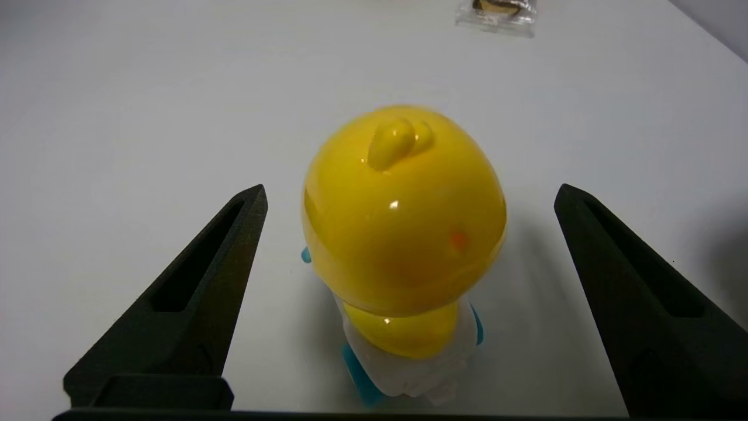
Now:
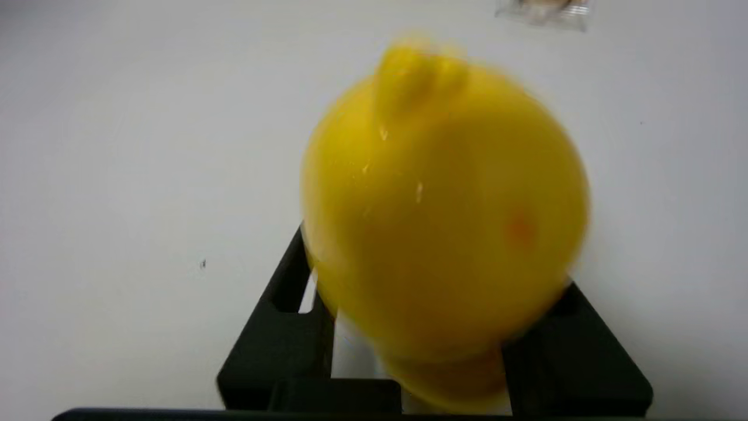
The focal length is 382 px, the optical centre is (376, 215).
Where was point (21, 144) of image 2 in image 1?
[22, 141]
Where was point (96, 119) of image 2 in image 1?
[93, 118]
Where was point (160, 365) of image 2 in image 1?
hidden
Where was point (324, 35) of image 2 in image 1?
[302, 41]
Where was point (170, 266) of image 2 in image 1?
[172, 245]
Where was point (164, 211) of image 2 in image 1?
[163, 198]
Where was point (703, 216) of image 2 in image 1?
[629, 189]
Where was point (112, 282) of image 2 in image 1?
[119, 260]
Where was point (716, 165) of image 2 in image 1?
[639, 148]
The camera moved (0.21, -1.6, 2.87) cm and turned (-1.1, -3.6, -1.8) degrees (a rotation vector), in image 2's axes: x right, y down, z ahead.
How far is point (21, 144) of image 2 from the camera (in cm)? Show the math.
Same point in image 1: (22, 141)
Lens distortion: small
Corrected for the turn = (22, 141) rotated by (1.1, 3.6, 1.8) degrees = (65, 127)
Parallax in x = 65 - 21 = 44 px
Pixels from centre = 65 - 376 = -311 px
Depth = (focal length · move right - pixels from centre · move ahead) / parallax = (382 · 0.21 - (-311) · 2.87) / 44 = (80.22 - (-892.57)) / 44 = 972.79 / 44 = 22.1 cm
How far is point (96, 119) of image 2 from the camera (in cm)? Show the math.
Same point in image 1: (93, 118)
Lens distortion: small
Corrected for the turn = (93, 118) rotated by (1.1, 3.6, 1.8) degrees = (130, 106)
Parallax in x = 130 - 96 = 34 px
Pixels from centre = 130 - 376 = -246 px
Depth = (focal length · move right - pixels from centre · move ahead) / parallax = (382 · 0.21 - (-246) · 2.87) / 34 = (80.22 - (-706.02)) / 34 = 786.24 / 34 = 23.1 cm
